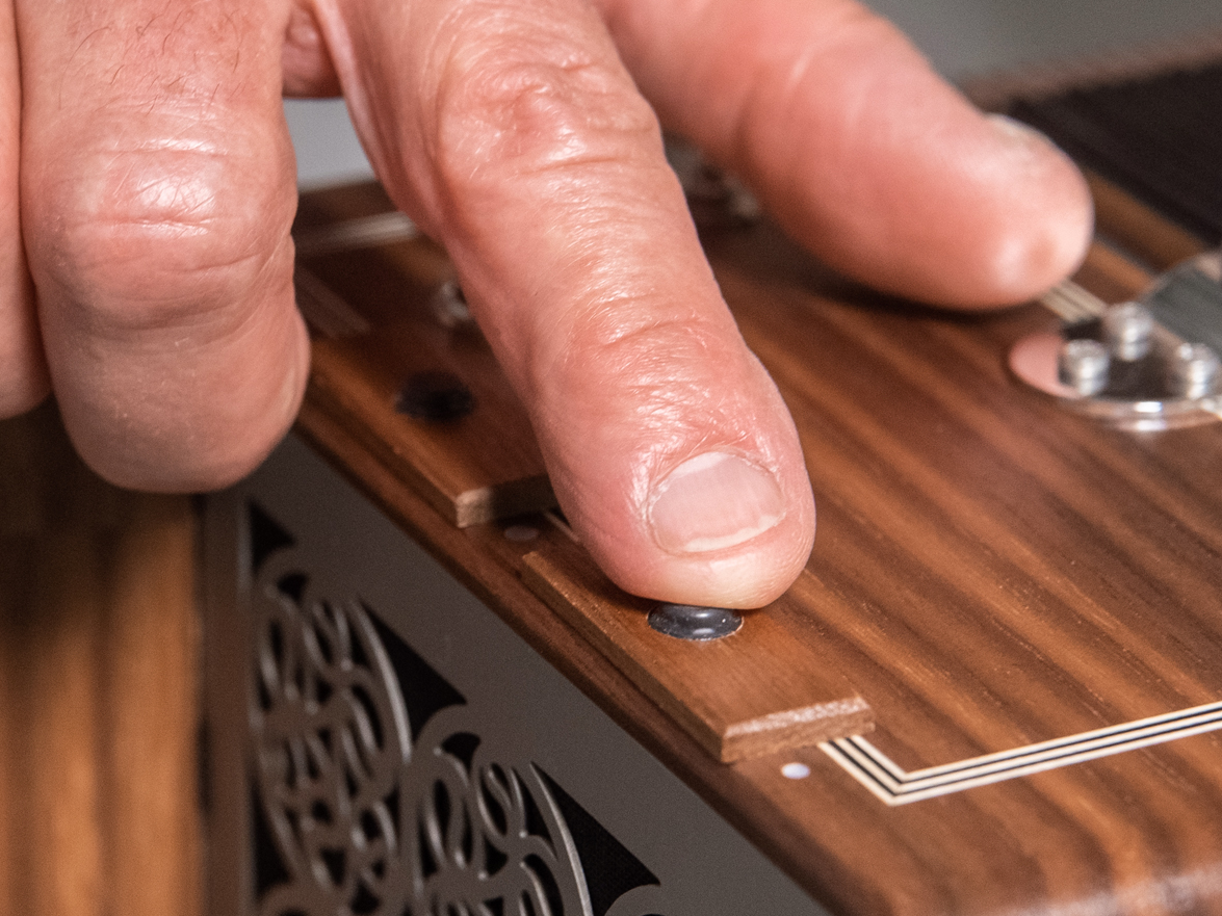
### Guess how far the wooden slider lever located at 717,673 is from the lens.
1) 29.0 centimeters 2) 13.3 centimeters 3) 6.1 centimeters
1) 29.0 centimeters

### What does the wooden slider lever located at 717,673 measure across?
1.4 centimeters

